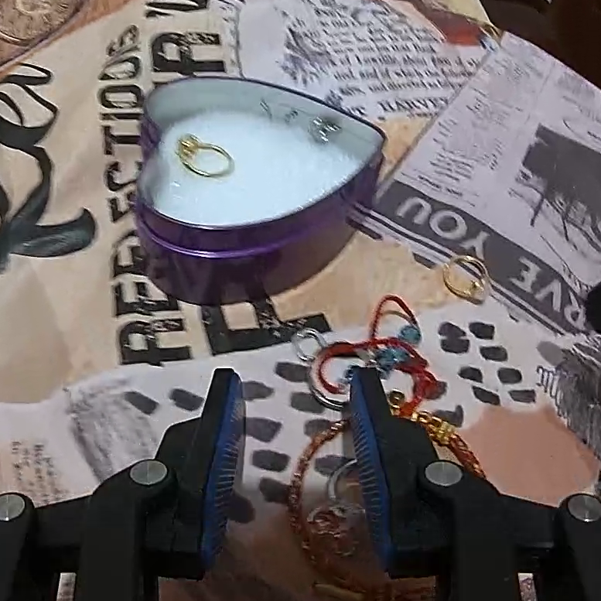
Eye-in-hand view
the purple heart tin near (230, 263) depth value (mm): 147
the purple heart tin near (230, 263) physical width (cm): 8
